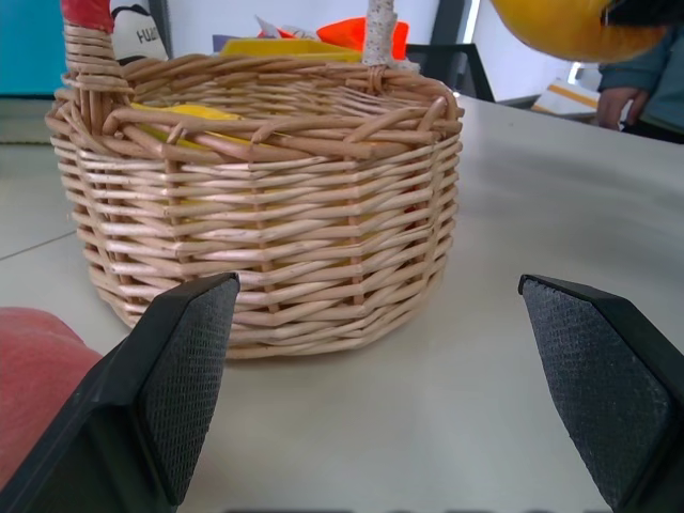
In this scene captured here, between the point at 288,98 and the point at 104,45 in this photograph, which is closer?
the point at 104,45

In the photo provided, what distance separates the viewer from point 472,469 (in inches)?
6.06

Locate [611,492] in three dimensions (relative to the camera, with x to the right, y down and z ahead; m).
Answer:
(0.045, 0.040, 0.070)

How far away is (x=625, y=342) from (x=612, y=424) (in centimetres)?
1.5

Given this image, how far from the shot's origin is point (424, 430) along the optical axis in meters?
0.17

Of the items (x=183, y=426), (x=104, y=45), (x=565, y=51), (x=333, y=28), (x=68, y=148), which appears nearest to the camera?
(x=183, y=426)

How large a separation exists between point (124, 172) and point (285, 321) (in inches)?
3.25

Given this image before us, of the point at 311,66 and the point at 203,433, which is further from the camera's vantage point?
the point at 311,66

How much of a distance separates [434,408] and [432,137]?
0.367ft

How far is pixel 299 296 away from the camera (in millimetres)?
172

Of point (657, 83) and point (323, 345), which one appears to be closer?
point (323, 345)

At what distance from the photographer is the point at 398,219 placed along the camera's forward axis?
176 millimetres

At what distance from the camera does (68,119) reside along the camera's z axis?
14.6 centimetres

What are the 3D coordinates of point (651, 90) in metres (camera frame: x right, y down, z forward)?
(0.611, -0.331, 0.824)

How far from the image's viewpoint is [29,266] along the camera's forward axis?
0.24 metres

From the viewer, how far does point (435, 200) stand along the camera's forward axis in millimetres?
187

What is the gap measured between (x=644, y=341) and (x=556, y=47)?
0.20 metres

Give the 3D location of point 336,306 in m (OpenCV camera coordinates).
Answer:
(-0.003, 0.021, 0.181)

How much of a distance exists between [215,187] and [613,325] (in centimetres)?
12.3

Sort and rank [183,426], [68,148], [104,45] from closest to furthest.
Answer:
[183,426] → [104,45] → [68,148]

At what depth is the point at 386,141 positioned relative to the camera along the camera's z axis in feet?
0.51

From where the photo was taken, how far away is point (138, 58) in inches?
14.35

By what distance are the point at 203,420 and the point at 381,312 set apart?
0.12 metres
